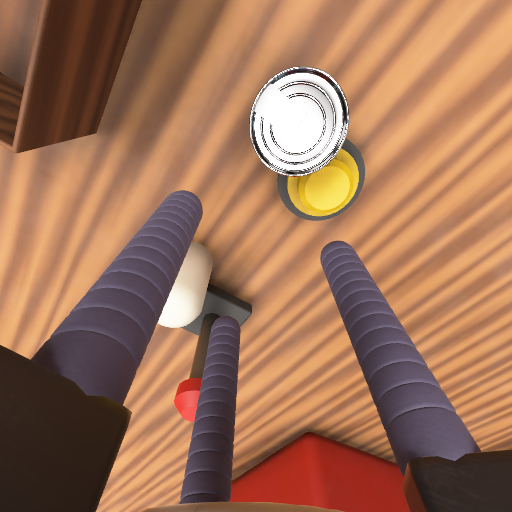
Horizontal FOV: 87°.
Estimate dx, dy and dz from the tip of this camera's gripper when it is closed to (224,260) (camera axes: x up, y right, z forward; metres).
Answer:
(-0.001, -0.028, 0.121)

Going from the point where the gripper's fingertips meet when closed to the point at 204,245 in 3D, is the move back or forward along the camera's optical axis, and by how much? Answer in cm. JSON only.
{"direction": "forward", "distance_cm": 11.2}

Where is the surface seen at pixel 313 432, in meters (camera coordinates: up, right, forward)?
(-0.279, 0.091, 0.424)

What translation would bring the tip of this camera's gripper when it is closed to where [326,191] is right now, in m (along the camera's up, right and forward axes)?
(0.050, 0.054, 0.053)

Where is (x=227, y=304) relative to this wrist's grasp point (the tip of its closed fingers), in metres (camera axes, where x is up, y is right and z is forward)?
(-0.044, -0.025, 0.124)

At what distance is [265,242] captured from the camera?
9.91 inches

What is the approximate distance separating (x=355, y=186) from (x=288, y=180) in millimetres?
52

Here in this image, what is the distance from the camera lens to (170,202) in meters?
0.100

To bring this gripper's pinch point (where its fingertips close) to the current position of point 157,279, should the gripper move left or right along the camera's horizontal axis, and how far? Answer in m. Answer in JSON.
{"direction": "left", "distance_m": 0.021}

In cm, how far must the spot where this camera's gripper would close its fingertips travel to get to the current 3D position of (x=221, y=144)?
11.4

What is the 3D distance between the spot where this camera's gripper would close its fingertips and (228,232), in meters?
0.111

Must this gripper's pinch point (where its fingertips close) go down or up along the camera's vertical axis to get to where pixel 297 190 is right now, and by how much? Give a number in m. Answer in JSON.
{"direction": "up", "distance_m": 0.054}

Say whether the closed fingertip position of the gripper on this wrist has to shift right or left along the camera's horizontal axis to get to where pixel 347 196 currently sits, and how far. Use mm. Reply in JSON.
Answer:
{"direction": "right", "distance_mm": 70}

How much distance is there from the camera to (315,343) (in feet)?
1.062

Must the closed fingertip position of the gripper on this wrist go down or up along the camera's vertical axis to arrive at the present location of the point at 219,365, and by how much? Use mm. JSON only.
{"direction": "down", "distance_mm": 48}

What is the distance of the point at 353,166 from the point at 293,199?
0.050 metres

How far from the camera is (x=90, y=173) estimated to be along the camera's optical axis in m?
0.218

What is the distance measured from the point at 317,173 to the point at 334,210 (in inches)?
1.62

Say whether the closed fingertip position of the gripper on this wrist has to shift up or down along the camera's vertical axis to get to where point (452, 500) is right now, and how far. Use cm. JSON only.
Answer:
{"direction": "down", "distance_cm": 3.9}

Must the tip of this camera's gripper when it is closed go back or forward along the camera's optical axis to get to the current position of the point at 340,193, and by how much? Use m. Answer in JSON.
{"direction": "forward", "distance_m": 0.054}
